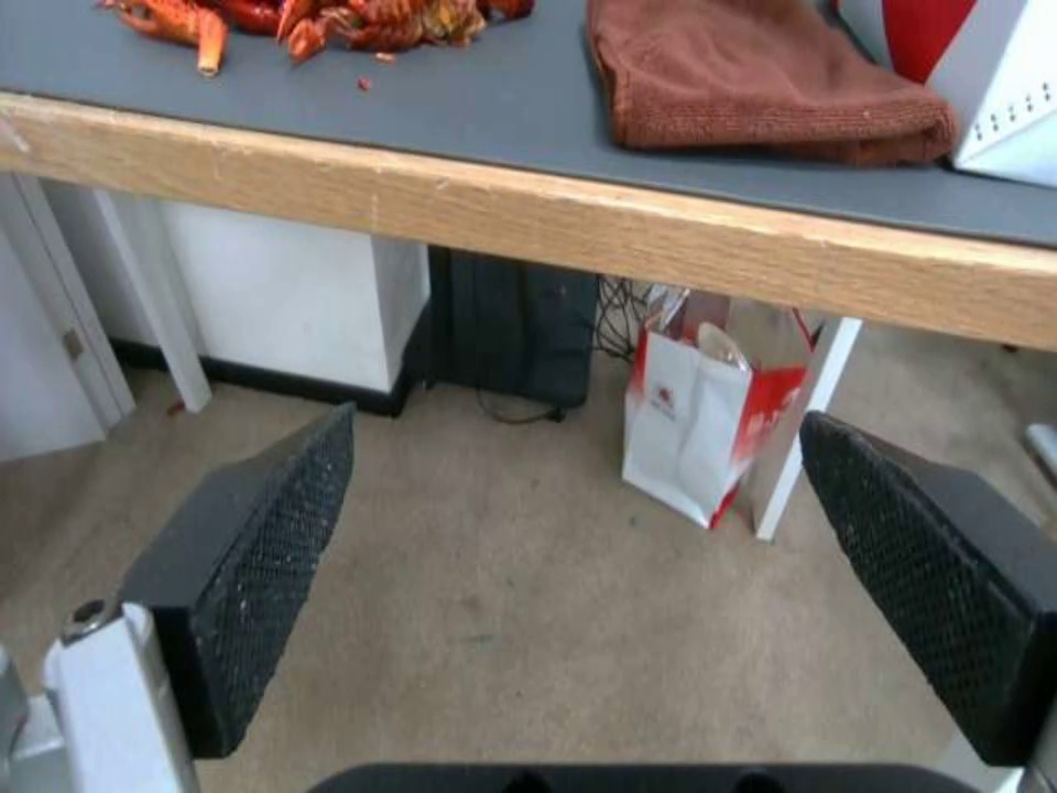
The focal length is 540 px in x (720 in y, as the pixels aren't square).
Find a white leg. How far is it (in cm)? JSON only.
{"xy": [141, 240], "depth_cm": 105.6}
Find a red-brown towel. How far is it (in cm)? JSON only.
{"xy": [699, 73], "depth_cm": 22.4}
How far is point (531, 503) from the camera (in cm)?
110.0
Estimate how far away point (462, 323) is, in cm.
135.2
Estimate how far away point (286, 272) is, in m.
1.106
